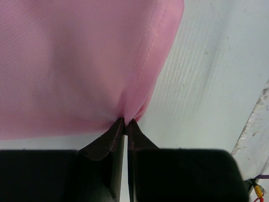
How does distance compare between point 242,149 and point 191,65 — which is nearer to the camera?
point 191,65

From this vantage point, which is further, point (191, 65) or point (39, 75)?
point (191, 65)

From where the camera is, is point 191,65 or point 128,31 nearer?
point 128,31

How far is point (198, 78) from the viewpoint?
0.16m

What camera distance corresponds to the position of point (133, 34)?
12.5cm

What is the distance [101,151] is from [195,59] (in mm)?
121

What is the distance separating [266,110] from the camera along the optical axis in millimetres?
222

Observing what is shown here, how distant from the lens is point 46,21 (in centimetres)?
10.6

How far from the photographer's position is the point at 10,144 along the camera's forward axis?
0.426ft

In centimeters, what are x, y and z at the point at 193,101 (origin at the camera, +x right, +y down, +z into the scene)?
(6.3, -0.3, 17.0)

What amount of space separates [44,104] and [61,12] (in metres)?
0.07

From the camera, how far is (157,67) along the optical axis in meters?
0.14

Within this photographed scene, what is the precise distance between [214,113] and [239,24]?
0.305ft

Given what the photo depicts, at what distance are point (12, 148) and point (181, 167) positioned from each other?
0.15m

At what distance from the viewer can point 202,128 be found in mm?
194

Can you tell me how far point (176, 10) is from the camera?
125 mm

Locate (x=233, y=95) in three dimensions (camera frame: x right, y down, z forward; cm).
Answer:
(11.7, -0.9, 18.8)
